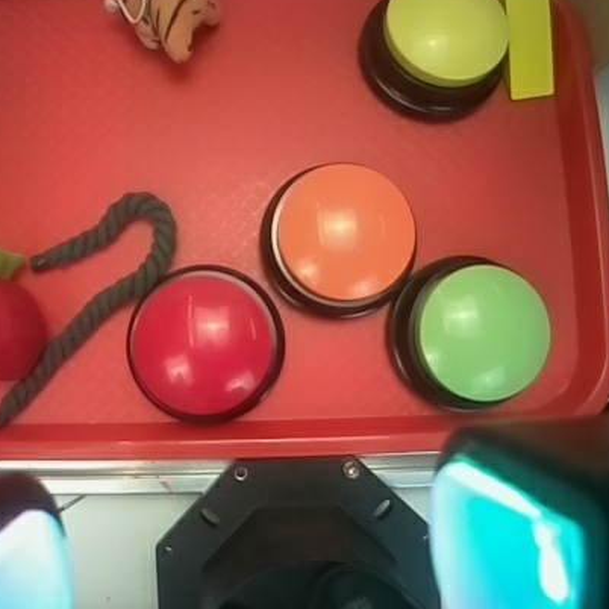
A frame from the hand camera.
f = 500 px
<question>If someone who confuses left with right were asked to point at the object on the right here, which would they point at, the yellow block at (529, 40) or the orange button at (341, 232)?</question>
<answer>the orange button</answer>
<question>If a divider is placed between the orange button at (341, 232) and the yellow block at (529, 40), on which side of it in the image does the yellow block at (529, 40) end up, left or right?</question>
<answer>right</answer>
